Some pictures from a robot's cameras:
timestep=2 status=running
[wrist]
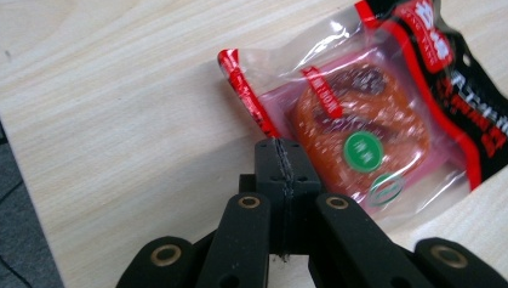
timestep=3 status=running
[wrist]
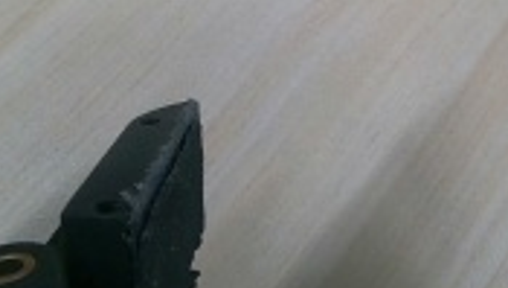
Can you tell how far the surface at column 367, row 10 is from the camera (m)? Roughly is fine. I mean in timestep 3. ~0.15 metres
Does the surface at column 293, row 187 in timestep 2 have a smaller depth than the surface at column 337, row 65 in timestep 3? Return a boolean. true
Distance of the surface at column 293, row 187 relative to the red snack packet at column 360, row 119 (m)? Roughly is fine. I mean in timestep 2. ~0.07 metres
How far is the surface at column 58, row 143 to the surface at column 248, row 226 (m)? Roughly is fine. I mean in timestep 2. ~0.11 metres
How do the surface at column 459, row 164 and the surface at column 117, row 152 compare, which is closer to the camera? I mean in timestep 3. the surface at column 117, row 152
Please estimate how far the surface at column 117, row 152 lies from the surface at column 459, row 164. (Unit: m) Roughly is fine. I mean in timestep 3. ~0.08 metres
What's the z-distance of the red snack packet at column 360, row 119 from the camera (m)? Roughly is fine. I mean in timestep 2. ~0.13 metres
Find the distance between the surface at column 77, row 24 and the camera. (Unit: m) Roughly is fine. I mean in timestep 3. ~0.14 metres
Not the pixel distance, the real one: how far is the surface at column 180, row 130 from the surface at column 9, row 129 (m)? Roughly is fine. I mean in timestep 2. ~0.08 metres
